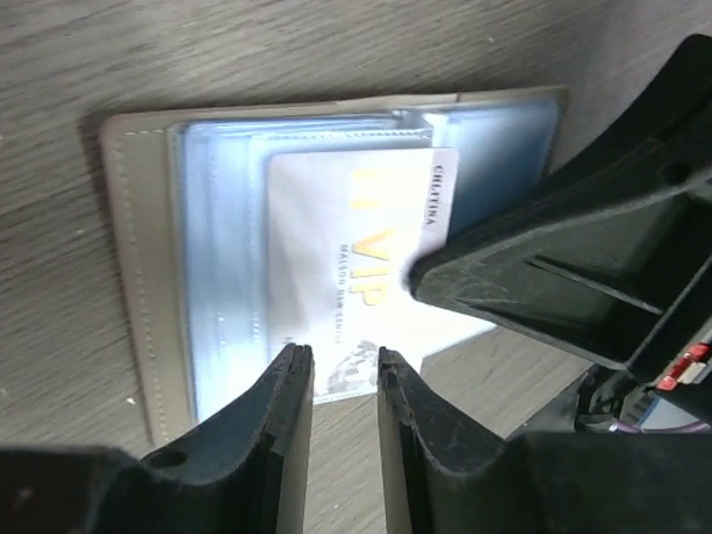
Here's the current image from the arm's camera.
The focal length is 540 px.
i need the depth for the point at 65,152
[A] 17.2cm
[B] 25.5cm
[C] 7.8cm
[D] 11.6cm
D
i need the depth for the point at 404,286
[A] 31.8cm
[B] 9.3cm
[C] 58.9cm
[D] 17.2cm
D
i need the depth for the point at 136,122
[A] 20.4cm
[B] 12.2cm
B
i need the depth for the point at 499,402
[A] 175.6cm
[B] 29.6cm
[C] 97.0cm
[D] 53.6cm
B
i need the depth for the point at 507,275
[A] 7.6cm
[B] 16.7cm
B
